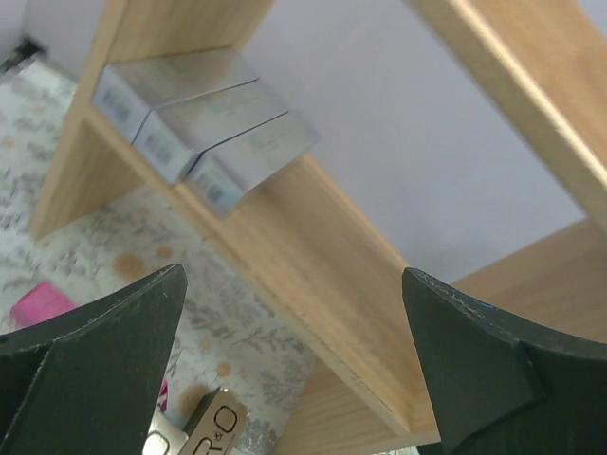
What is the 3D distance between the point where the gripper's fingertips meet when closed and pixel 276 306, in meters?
0.157

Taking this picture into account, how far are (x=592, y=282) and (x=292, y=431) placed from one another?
35.8cm

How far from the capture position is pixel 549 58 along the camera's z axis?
310mm

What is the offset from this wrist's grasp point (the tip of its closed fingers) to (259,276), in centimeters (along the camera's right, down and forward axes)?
(-2.8, 1.8, 14.6)

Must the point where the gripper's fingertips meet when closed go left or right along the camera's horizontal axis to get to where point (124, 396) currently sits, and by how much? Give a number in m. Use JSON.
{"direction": "left", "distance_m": 0.045}

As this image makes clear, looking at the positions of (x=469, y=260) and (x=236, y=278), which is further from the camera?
(x=469, y=260)

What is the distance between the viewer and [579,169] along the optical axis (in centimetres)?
17.5

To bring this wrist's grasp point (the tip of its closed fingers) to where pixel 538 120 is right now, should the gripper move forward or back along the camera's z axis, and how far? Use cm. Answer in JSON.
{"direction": "forward", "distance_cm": 2.3}

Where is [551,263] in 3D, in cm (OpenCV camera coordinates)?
(23.9, 3.0, 34.4)

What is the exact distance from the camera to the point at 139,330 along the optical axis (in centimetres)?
10.9

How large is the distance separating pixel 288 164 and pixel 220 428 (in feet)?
0.918

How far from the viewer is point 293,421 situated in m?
0.477

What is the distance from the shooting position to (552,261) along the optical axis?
34.5 centimetres

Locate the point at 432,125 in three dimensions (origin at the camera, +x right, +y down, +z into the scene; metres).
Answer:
(0.217, -0.167, 0.587)

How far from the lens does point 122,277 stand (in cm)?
44.8

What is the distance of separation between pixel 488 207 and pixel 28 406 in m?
0.741

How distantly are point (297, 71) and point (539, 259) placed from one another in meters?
0.406

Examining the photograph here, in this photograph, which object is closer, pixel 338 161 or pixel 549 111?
pixel 549 111

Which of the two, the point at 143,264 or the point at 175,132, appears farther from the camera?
the point at 143,264

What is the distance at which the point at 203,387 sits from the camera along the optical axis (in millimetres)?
441

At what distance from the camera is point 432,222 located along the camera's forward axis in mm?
725

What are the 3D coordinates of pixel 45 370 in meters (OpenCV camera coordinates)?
(-0.047, 0.026, 0.069)

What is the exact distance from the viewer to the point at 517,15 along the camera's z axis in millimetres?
304

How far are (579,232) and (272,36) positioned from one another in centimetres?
44.6

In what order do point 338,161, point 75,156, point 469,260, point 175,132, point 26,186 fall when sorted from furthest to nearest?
point 469,260
point 338,161
point 26,186
point 75,156
point 175,132

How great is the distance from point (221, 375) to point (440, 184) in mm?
482

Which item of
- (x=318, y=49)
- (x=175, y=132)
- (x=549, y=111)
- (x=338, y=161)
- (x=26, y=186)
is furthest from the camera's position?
(x=338, y=161)
